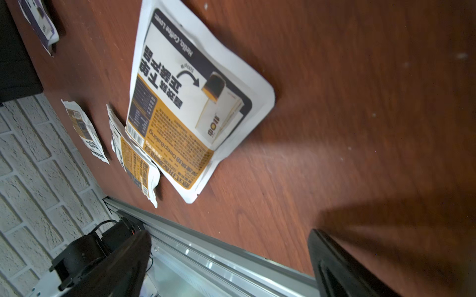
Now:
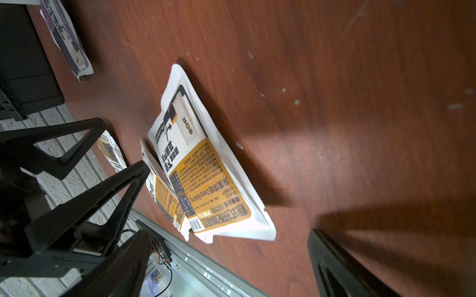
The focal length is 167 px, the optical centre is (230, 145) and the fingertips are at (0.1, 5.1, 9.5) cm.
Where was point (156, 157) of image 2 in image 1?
[120, 119]
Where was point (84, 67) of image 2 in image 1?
[51, 34]
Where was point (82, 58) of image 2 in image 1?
[48, 25]
